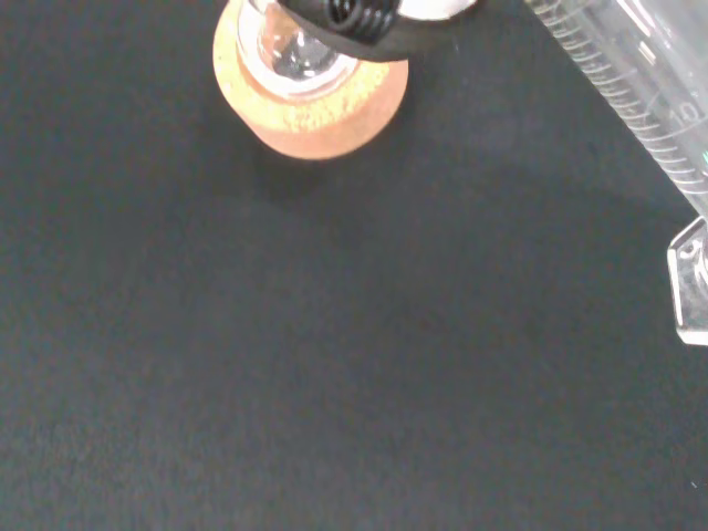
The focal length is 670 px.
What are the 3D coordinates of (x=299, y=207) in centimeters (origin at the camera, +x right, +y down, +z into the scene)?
(-2.6, -2.6, 29.9)

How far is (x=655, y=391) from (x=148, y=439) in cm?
20.4

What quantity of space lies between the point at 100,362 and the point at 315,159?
5.18 inches

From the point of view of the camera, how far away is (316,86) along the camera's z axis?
0.270 metres

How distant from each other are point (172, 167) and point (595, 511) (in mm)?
230

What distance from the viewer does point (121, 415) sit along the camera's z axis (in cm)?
29.5

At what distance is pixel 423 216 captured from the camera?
286 millimetres

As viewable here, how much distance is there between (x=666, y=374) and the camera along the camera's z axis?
253mm

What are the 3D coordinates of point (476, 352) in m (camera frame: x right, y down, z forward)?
(0.047, 0.034, 0.269)

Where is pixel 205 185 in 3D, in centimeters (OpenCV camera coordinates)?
(-7.0, -3.7, 31.1)

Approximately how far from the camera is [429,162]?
291mm

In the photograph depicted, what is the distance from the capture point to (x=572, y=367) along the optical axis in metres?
0.260

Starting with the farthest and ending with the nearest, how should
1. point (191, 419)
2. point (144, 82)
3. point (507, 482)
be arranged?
point (144, 82)
point (191, 419)
point (507, 482)

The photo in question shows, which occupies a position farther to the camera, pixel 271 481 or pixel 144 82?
pixel 144 82

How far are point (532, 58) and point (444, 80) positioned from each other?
0.125ft

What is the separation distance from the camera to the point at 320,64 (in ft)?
0.887

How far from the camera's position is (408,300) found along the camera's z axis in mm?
279

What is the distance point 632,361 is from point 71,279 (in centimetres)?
24.4

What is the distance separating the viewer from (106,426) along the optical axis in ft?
0.968

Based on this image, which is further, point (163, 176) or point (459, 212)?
point (163, 176)

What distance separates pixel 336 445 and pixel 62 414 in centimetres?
12.5

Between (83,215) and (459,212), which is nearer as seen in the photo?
(459,212)

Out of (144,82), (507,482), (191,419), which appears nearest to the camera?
(507,482)
